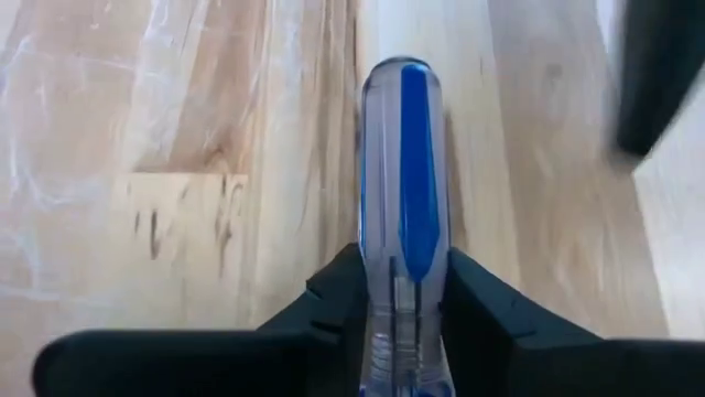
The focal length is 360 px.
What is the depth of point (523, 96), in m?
0.130
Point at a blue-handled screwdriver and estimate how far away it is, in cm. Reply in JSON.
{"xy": [404, 210], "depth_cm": 8.9}
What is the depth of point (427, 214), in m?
0.088
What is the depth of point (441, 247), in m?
0.089
